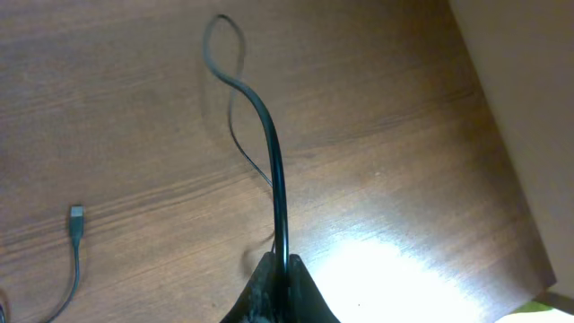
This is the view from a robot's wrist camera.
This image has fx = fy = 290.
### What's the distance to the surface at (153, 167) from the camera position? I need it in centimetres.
40.2 cm

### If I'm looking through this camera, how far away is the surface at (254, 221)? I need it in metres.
0.425 m

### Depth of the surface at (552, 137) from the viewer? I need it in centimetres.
48.4 cm

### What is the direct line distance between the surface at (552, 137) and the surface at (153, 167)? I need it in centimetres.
63.8 cm

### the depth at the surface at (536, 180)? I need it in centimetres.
52.6 cm

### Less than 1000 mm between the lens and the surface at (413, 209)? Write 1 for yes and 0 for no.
1

